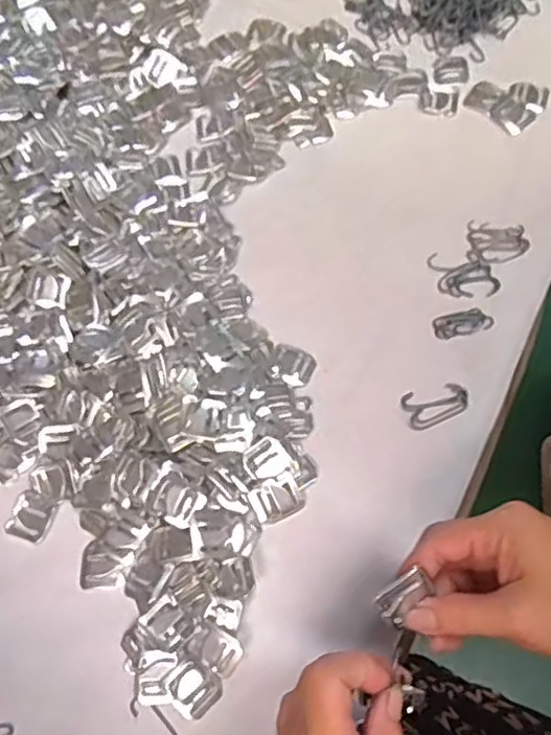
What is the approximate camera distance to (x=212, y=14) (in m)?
0.754

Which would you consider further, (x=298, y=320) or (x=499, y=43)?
(x=499, y=43)

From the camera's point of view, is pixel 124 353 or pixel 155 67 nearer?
pixel 124 353

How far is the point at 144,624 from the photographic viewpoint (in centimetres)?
42.4

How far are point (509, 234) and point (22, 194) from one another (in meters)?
0.399

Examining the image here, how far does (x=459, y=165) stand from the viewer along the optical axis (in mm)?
639

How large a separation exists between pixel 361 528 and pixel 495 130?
392mm

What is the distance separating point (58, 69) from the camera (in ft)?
2.277

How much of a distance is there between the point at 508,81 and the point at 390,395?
34.4 centimetres

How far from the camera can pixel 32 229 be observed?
22.67 inches

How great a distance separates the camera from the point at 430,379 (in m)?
0.526

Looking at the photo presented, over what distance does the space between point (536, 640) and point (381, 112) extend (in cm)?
51.6

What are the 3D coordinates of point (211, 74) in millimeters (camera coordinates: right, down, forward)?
(-60, -263, 706)

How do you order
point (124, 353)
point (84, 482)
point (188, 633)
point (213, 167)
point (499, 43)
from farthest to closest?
point (499, 43)
point (213, 167)
point (124, 353)
point (84, 482)
point (188, 633)

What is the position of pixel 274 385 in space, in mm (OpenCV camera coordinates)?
(-1, 17, 523)

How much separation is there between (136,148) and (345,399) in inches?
12.19

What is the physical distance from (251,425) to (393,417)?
10.6 cm

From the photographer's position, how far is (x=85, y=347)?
0.537 meters

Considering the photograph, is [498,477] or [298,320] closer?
[298,320]

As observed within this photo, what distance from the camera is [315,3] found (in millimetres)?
759

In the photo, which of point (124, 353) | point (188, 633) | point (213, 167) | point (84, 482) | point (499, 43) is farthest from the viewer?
point (499, 43)

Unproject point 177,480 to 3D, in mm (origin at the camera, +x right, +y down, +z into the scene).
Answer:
(-68, 80, 468)

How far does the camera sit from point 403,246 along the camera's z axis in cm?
60.4
